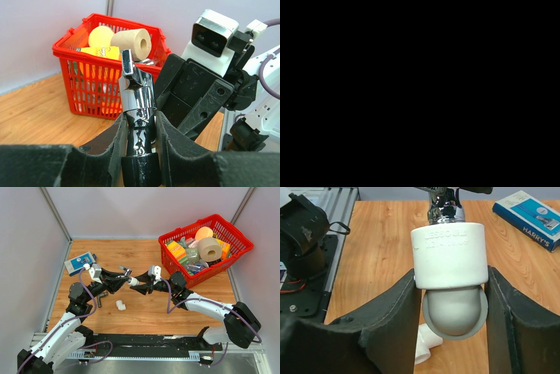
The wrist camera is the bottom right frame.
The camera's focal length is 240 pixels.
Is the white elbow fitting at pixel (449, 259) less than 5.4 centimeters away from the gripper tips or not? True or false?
True.
